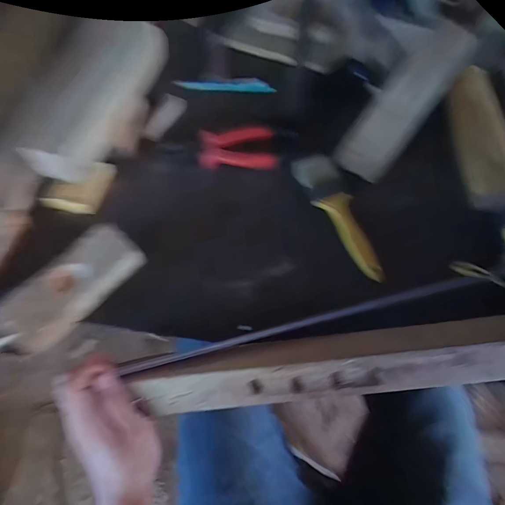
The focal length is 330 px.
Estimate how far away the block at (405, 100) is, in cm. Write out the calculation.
Edges: (461, 27), (351, 172)
Actual span: about 24.1 cm
Span in the image = sqrt((461 - 351)^2 + (172 - 27)^2) = 182 px
Distance = focal length * actual span / span in the image = 330 * 24.1 / 182 = 43.7 cm
